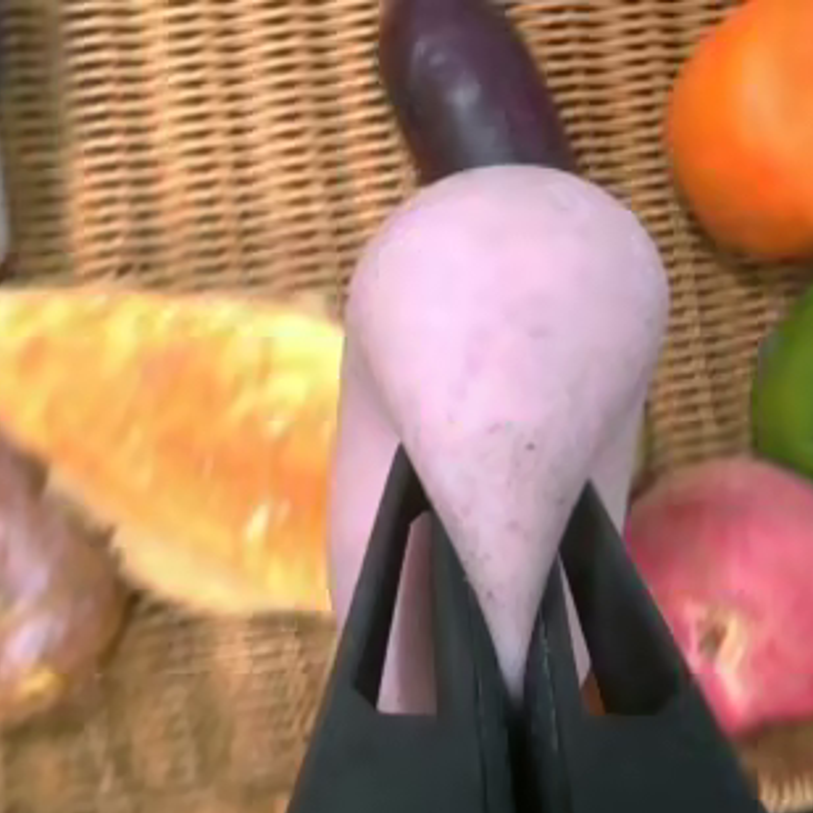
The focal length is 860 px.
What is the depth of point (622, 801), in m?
0.08
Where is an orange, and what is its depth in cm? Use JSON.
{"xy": [803, 101], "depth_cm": 22.5}
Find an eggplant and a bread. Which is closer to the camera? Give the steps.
Eggplant: at (469, 101), depth ≈ 22.6 cm
Bread: at (161, 393), depth ≈ 19.2 cm
Depths: 19.2 < 22.6
Closer: bread
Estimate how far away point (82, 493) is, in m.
0.19
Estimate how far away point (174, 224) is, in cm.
25.3
